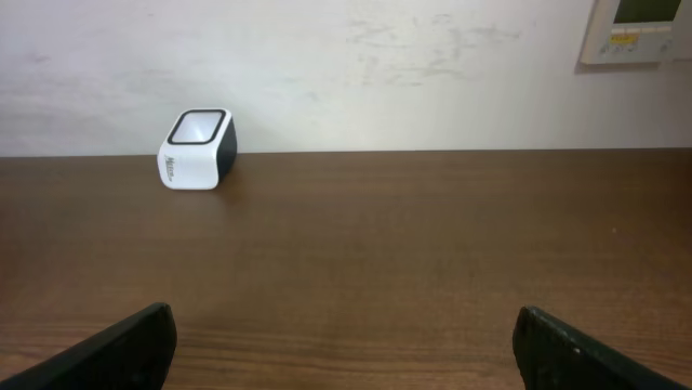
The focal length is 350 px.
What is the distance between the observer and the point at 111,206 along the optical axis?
49.2cm

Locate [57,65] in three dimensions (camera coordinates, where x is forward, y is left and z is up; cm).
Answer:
(58.5, 48.0, 21.5)

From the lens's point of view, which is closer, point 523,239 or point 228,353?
point 228,353

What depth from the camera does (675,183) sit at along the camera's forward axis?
49.3 centimetres

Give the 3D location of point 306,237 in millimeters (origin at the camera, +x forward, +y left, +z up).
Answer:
(410, 42, -51)

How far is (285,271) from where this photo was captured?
0.362 meters

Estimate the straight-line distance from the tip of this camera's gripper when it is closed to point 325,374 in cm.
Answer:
19.4

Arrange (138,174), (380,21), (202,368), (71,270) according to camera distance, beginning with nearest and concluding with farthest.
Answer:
(202,368) < (71,270) < (380,21) < (138,174)

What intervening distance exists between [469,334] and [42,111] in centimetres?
77.6

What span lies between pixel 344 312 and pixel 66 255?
0.332 meters

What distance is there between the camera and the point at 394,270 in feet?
1.172

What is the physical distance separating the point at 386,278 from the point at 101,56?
587mm

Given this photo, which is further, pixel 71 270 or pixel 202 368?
pixel 71 270

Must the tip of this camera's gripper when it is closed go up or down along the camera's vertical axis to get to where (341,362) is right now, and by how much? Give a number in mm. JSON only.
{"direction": "down", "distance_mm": 95}

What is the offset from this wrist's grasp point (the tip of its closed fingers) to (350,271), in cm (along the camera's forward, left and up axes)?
(26.3, -0.8, -4.4)

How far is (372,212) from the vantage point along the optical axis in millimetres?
452

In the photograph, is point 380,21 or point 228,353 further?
point 380,21

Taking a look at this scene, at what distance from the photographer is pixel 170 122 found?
627 millimetres

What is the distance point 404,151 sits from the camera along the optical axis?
24.61 inches

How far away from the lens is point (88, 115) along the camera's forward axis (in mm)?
627

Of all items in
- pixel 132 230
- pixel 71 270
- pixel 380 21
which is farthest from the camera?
pixel 380 21

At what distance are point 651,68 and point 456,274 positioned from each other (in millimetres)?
500

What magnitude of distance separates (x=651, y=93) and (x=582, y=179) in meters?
0.209

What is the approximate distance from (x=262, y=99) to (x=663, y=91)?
2.148 feet

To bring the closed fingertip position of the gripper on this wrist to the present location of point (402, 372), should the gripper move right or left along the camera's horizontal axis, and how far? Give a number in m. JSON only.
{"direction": "right", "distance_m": 0.045}

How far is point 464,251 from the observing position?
378 millimetres

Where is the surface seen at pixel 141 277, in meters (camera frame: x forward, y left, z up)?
(0.361, 0.209, -0.087)
